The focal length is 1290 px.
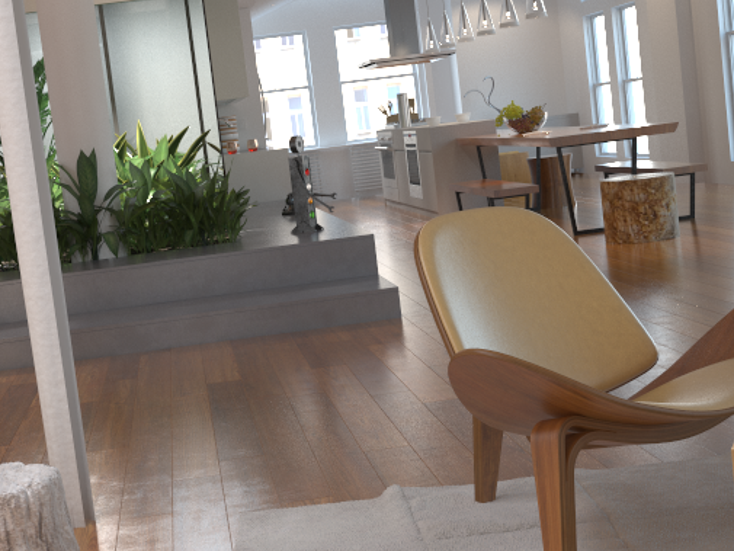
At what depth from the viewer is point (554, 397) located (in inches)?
97.2

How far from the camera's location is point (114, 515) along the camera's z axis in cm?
348

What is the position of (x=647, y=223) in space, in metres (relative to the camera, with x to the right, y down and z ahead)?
(1.74, -0.33, 8.21)

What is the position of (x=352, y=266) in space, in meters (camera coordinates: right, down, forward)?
(-0.08, -0.05, 6.88)

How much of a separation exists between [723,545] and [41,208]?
1875 millimetres

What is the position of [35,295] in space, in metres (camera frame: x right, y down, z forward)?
(-0.86, 0.05, 3.31)

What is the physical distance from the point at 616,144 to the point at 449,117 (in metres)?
2.55

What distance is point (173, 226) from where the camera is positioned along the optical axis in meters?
7.33

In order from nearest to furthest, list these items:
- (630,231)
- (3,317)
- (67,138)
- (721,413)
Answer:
(721,413) < (3,317) < (67,138) < (630,231)

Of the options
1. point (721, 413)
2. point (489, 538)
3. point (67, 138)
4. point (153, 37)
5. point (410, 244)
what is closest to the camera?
point (721, 413)

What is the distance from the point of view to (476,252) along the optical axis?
3.07 m

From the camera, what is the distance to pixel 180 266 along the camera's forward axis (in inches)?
265

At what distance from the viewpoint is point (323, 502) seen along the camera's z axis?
3405 mm

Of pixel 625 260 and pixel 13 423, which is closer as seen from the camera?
pixel 13 423

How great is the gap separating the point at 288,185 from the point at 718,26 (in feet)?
13.3

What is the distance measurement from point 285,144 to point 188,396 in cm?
1148

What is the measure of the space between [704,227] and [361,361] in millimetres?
4099

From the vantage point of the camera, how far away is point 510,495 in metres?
3.29

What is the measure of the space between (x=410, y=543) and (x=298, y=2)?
44.8ft

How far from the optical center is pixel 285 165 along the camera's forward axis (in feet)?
36.4

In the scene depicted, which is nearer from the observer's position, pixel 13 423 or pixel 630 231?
pixel 13 423

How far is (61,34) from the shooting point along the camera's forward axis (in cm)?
713

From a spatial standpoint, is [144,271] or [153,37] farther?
[153,37]
